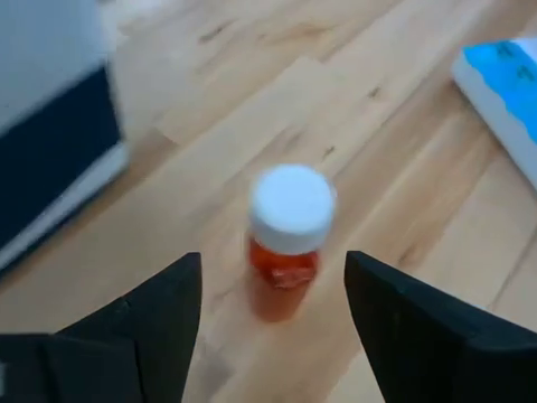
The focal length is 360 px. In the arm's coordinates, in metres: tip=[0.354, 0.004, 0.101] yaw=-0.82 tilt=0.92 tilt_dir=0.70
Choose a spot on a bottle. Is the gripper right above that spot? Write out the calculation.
Bottle: pixel (289, 237)
Spot straight below the gripper: (252, 345)
Offset right in the picture ≈ 0.006 m
Offset up in the picture ≈ 0.015 m
Picture right, in the arm's axes = (cos(yaw), sin(yaw)) = (cos(-0.82), sin(-0.82)) = (0.682, -0.731)
Picture up, in the arm's axes = (-sin(yaw), cos(yaw)) = (0.731, 0.682)
Move = offset right × picture right + offset up × picture up = 0.006 × (0.682, -0.731) + 0.015 × (0.731, 0.682) = (0.015, 0.006) m
Goal = tip + move = (0.354, 0.004) + (0.015, 0.006) = (0.369, 0.010) m
Length of the move = √(0.015² + 0.006²) = 0.016 m
Lined up (within 0.02 m)? 0.016 < 0.02, so yes
